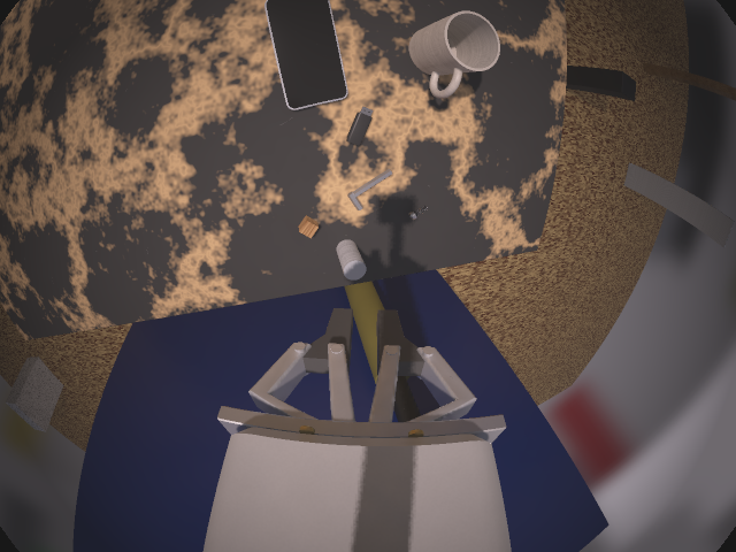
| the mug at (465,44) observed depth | 25 centimeters. |
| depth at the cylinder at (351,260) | 36 centimeters. |
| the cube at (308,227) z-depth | 36 centimeters. |
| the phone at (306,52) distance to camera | 24 centimeters. |
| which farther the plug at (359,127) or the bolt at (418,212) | The bolt. |
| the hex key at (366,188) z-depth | 36 centimeters. |
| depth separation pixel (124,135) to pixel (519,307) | 184 centimeters. |
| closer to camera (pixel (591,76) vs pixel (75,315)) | Pixel (75,315). |
